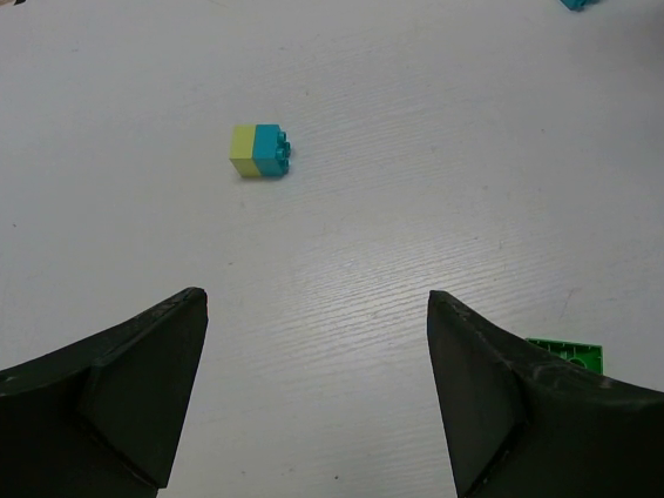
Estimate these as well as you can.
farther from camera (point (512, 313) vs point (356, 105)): Point (356, 105)
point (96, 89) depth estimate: 18.0in
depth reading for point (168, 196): 15.9in
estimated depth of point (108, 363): 3.4in
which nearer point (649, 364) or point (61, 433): Point (61, 433)
